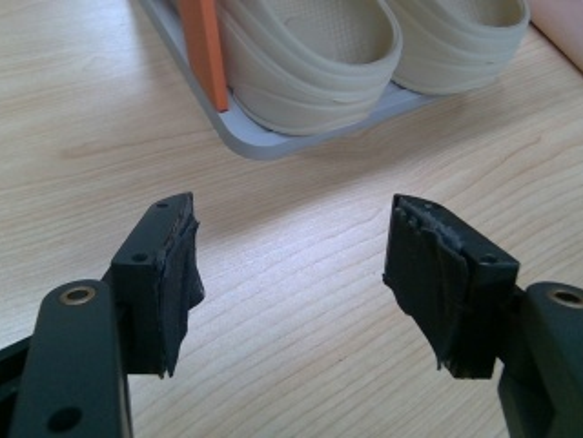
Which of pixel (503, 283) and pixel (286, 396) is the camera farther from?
Pixel (286, 396).

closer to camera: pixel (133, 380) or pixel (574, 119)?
Pixel (133, 380).

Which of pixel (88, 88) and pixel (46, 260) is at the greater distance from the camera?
Pixel (88, 88).

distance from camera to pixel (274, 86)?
7.8 inches.

